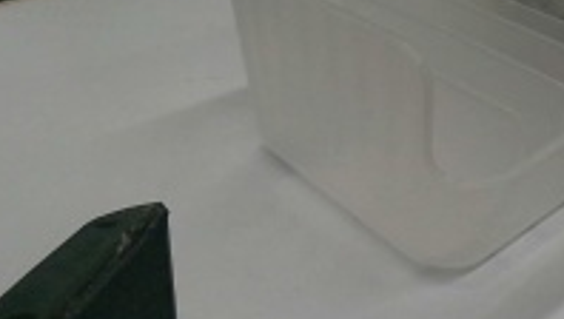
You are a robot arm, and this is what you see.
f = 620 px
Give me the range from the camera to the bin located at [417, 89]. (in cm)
18.6 cm, roughly.
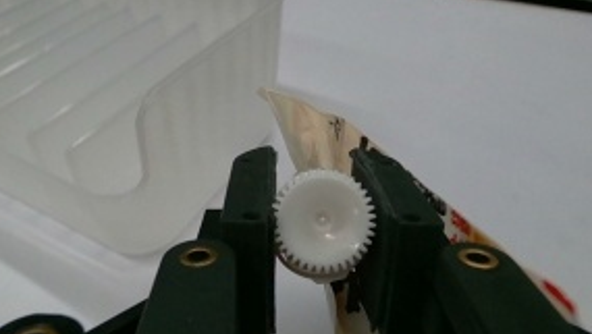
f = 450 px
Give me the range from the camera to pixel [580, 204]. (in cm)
24.2 cm, roughly.
